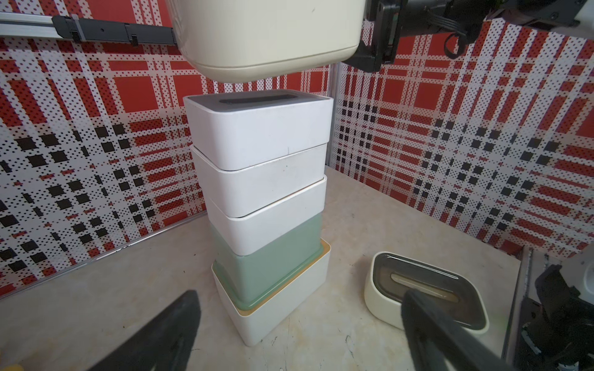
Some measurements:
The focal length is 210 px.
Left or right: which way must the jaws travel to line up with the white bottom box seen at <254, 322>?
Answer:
My answer: left.
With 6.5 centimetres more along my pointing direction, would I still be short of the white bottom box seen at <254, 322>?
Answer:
yes
